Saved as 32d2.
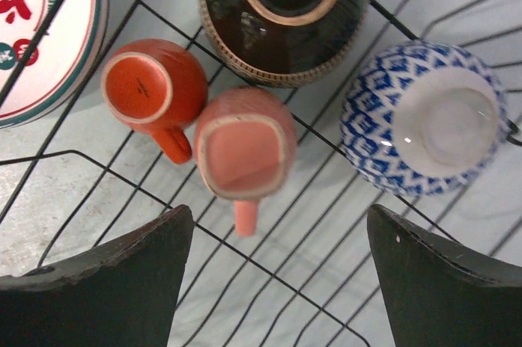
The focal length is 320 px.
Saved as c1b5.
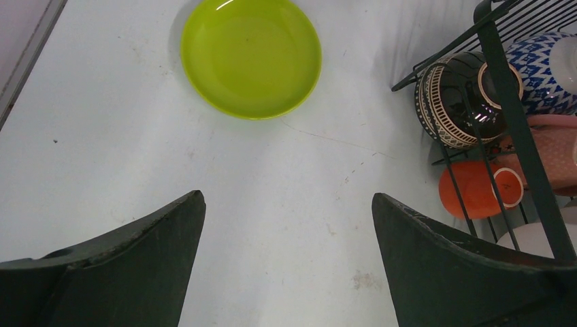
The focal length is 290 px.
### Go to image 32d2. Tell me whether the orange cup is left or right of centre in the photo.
Left.

